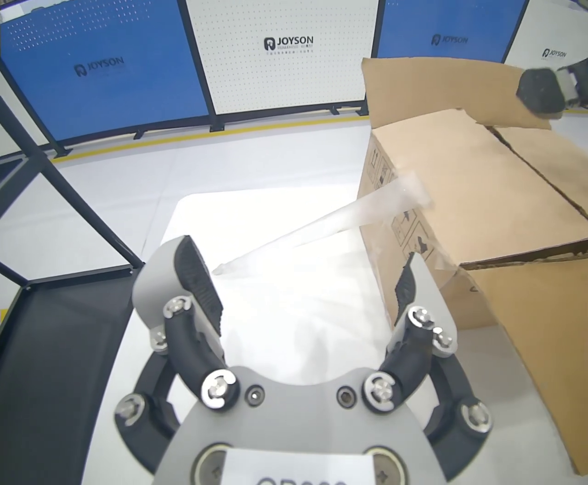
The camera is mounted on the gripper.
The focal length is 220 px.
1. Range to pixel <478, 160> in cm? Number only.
21.9
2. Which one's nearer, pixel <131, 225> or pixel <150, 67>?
pixel <131, 225>
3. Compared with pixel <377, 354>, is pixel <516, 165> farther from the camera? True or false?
False
